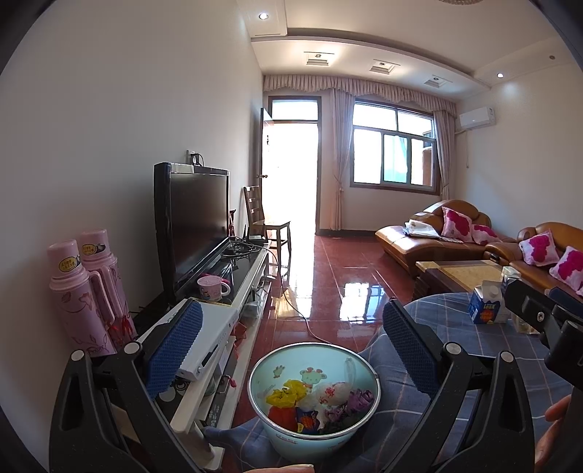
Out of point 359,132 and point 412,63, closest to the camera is point 412,63.
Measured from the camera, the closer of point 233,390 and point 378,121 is point 233,390.
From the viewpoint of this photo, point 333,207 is 12.2 feet away.
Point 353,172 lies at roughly 11.8 feet from the camera.
